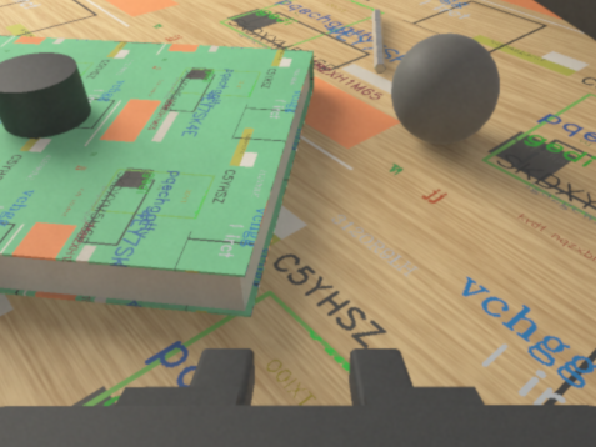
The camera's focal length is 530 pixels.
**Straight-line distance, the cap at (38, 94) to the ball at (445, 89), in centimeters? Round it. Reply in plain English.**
My estimate is 14 centimeters.

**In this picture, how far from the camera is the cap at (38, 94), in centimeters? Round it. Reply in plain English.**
Its depth is about 19 centimeters.

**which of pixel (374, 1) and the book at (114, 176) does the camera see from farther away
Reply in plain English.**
Pixel (374, 1), by depth.

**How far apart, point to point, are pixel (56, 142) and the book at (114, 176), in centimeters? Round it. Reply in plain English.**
Roughly 3 centimeters.

